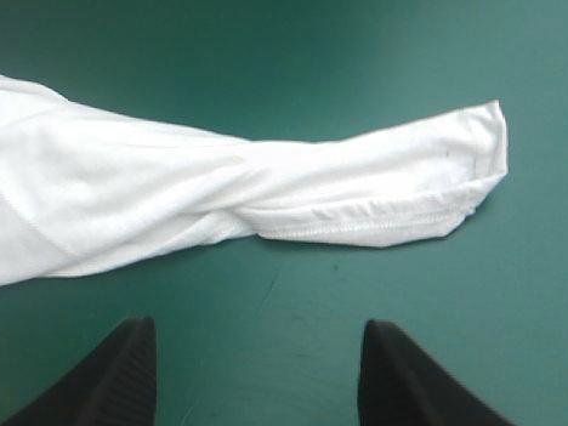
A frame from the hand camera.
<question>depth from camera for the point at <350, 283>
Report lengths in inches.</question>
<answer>Approx. 13.7 inches</answer>
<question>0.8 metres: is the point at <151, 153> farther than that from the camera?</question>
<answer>No</answer>
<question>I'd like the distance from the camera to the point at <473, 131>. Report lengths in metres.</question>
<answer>Approx. 0.367 metres</answer>
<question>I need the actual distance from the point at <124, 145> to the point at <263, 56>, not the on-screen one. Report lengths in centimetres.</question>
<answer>Approx. 11.6 centimetres</answer>
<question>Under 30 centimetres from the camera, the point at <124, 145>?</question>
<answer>No</answer>
